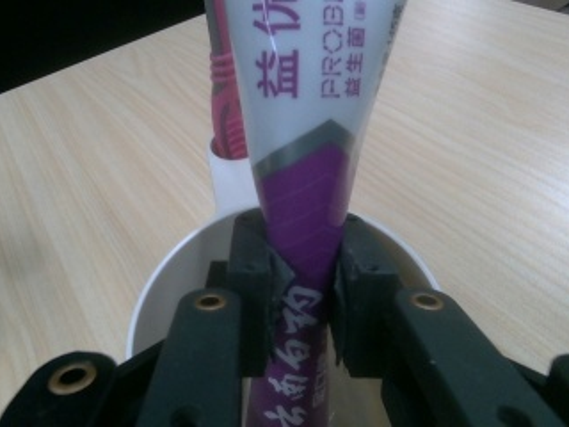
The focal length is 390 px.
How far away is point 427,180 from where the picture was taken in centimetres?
25.5

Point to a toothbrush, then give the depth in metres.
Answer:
(226, 98), 0.106 metres

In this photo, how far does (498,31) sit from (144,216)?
36.2cm

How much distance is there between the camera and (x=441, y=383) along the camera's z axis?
0.173ft

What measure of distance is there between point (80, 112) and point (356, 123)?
1.117ft

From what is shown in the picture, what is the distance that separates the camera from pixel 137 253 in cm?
22.9

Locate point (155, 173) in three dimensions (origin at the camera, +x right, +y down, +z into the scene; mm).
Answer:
(-94, -29, 275)

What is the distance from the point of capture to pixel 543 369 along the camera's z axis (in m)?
0.17

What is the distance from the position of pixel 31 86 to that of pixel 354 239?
419 millimetres

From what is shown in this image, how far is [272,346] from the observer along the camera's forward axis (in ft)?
0.26

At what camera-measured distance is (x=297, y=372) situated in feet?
0.27

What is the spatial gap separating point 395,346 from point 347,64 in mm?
49

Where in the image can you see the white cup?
[169, 287]

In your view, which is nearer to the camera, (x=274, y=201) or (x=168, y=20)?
(x=274, y=201)

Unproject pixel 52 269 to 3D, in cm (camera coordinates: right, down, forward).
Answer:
(-14.1, 3.4, 22.5)

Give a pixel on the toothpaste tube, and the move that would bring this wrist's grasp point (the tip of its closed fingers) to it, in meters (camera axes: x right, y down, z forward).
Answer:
(306, 134), offset (0.002, -0.019, -0.050)

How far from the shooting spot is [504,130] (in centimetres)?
28.2

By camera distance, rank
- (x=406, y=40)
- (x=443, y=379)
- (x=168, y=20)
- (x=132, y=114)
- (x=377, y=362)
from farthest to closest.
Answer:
(x=168, y=20), (x=406, y=40), (x=132, y=114), (x=377, y=362), (x=443, y=379)

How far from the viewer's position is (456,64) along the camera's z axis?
1.121 ft

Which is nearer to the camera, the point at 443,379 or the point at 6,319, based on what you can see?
the point at 443,379
